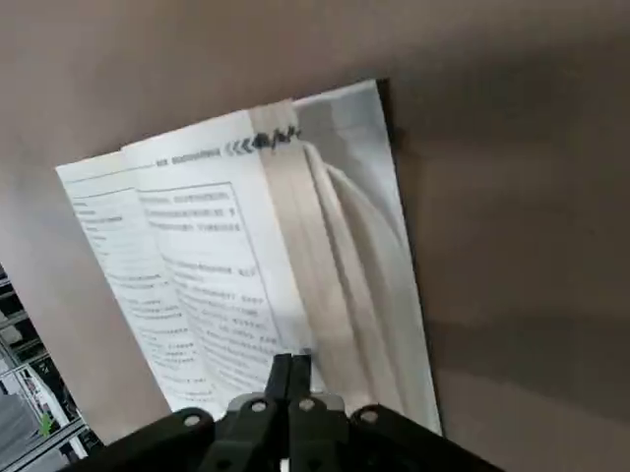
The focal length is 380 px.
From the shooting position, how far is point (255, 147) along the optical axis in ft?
0.445

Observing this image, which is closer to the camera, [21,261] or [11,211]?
[11,211]

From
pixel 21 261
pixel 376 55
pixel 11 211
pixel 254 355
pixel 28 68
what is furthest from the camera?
pixel 21 261

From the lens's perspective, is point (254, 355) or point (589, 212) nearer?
point (589, 212)

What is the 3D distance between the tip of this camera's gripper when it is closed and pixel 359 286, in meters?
0.043

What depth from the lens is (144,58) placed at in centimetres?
22.3

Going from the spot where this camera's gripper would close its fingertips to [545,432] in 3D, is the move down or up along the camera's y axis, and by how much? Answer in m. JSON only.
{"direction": "down", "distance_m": 0.020}

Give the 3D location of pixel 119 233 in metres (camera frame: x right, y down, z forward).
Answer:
(-0.134, -0.003, 0.259)

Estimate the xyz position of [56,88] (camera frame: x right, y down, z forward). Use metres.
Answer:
(-0.225, -0.130, 0.328)

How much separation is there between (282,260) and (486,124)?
0.087m

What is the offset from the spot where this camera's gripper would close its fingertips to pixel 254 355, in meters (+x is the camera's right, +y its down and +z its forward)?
(-0.021, 0.003, 0.029)

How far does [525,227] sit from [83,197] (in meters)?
0.274

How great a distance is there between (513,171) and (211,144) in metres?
0.107

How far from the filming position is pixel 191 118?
21.5cm

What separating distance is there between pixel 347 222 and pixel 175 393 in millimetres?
246

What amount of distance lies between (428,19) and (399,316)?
11.1cm

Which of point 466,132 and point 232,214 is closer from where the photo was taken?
point 466,132

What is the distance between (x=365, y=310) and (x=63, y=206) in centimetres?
44.7

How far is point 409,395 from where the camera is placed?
17.3 cm

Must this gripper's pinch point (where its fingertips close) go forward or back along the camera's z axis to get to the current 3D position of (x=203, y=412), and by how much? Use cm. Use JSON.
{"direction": "back", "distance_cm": 4.6}

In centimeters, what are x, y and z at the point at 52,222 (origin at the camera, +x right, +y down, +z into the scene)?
(-36.2, -2.1, 51.9)

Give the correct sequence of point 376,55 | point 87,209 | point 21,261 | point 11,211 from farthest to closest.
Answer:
1. point 21,261
2. point 11,211
3. point 87,209
4. point 376,55

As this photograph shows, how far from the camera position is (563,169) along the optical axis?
108 millimetres

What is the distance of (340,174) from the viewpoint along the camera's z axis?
148mm

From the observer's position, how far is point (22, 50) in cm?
34.7

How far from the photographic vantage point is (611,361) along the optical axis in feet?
0.394

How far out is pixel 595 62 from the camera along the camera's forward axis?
9.5 cm
